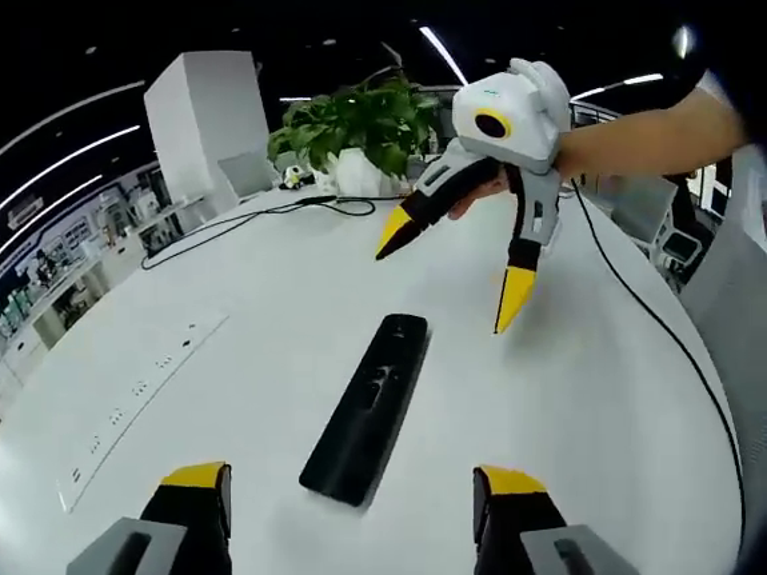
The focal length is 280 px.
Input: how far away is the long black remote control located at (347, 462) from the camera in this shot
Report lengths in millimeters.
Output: Roughly 142 mm.
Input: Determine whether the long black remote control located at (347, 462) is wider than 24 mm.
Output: yes
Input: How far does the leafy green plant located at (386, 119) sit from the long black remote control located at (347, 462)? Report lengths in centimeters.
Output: ~57 cm
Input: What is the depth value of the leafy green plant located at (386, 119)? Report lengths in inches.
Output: About 17 in.
